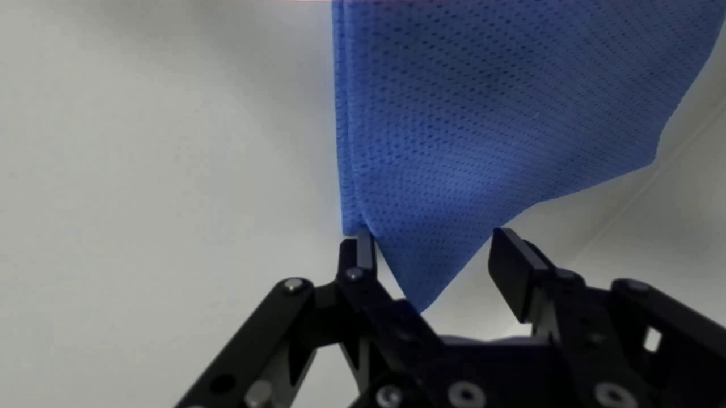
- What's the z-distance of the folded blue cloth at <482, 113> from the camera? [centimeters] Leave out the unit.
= 15.0
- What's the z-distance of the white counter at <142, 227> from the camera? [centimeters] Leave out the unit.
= 14.0
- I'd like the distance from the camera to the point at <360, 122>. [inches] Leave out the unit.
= 5.1
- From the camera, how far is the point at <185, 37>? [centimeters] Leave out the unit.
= 11.4
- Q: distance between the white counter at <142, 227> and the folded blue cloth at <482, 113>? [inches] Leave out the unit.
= 4.9
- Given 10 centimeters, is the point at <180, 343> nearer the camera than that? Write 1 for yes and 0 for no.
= 0
